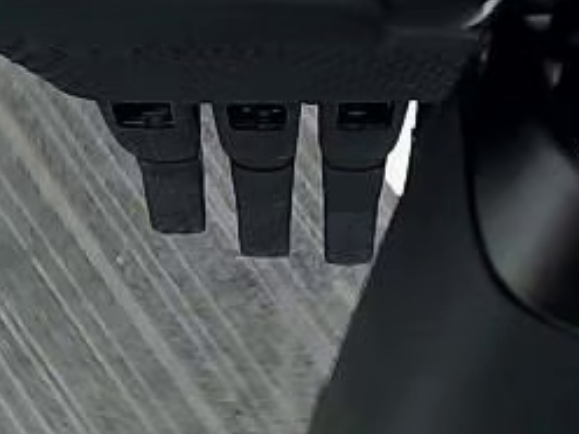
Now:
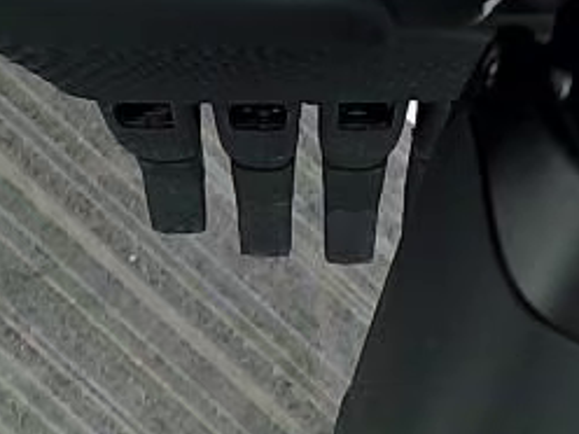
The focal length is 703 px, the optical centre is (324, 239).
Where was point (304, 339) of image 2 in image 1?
[264, 373]
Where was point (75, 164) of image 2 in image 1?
[88, 162]
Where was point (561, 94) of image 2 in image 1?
on the gripper
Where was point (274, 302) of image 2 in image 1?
[243, 331]
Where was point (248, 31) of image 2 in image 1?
on the gripper
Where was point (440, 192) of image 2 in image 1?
on the gripper
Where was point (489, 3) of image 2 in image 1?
on the gripper
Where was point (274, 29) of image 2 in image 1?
on the gripper
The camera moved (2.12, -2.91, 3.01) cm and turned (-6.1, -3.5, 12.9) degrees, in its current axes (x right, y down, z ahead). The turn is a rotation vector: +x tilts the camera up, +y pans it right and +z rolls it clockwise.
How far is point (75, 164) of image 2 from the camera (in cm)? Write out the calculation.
Match in image 1: (88, 162)
Lens distortion: small
Corrected for the turn = (88, 162) rotated by (6.1, 3.5, -12.9) degrees = (112, 138)
Disparity in x = 112 - 75 = 37 px
Pixels from centre = 112 - 324 = -212 px
Depth = (focal length * move right - pixels from centre * move ahead) / disparity = (703 * 2.12 - (-212) * 3.01) / 37 = (1490.36 - (-638.12)) / 37 = 2128.48 / 37 = 57.5 cm
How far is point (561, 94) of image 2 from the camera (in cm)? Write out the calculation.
Match in image 1: it moves with the camera, so can't triangulate
Estimated depth: about 5.8 cm
